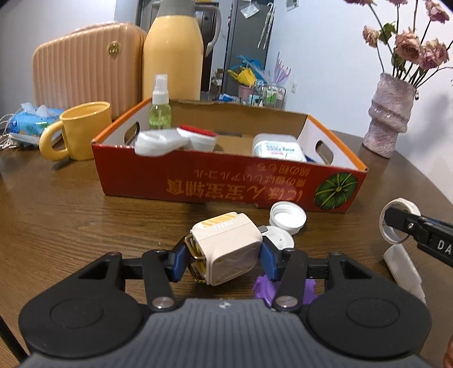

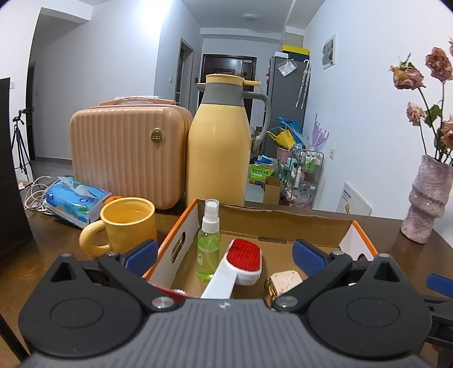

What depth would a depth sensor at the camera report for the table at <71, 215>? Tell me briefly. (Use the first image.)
Looks like 20cm.

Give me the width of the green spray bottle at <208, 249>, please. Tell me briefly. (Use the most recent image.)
Approximately 3cm.

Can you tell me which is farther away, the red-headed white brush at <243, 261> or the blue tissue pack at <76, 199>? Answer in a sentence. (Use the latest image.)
My answer is the blue tissue pack.

